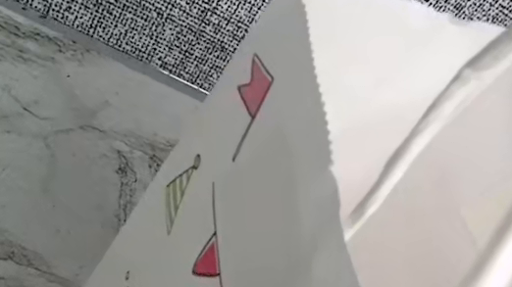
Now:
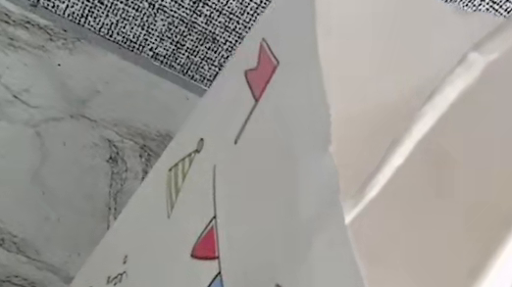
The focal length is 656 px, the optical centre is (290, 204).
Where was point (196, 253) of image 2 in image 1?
[197, 269]
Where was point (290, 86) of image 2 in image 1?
[286, 102]
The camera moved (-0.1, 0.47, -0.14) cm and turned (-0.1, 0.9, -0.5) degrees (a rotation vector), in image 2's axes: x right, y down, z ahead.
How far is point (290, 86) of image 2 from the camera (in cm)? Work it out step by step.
Same point in image 1: (286, 102)
Lens distortion: small, but non-square pixels can throw off triangulation
Depth by eye ≈ 15.5 cm
